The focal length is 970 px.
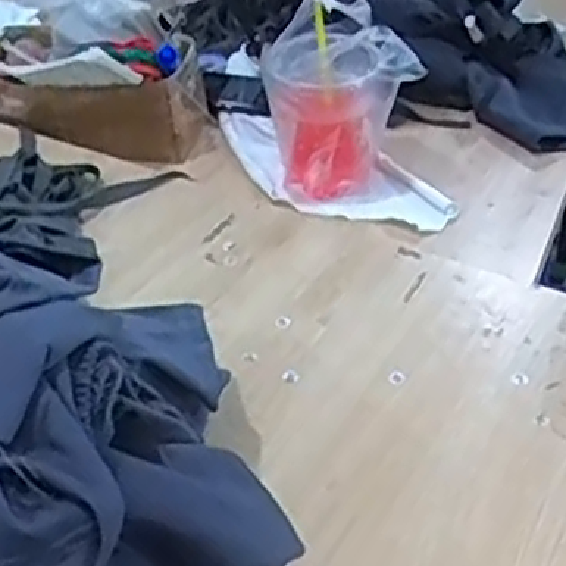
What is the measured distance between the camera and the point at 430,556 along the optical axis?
0.60m

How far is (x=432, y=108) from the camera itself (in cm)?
107.9

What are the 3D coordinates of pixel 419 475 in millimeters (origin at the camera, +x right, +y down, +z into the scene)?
(91, 127, 651)

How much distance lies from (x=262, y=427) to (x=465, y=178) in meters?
0.41

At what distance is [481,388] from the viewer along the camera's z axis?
0.70m

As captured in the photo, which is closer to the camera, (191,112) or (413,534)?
(413,534)

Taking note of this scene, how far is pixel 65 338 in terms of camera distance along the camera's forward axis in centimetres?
48.9

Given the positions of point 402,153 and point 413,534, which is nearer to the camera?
point 413,534

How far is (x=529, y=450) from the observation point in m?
0.66

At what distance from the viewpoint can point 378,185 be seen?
0.98 meters

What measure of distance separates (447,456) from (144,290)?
291 millimetres

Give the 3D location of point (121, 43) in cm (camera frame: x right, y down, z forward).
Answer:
(-16.3, -24.2, 96.9)

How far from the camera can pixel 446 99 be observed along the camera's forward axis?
1.08 m

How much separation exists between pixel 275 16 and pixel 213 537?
0.88 meters

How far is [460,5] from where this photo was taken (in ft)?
3.55

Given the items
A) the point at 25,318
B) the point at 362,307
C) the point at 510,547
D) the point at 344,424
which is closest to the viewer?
the point at 25,318

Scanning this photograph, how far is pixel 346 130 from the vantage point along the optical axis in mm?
923

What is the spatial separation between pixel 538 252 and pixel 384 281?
0.558 ft

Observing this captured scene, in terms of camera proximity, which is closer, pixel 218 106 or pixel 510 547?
pixel 510 547

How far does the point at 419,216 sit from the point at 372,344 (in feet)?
0.76

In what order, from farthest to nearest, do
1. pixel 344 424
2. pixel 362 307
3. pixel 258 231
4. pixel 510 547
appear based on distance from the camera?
1. pixel 258 231
2. pixel 362 307
3. pixel 344 424
4. pixel 510 547

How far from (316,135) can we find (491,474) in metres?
0.39

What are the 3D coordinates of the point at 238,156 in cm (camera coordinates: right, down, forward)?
(-4.7, -13.4, 102.5)
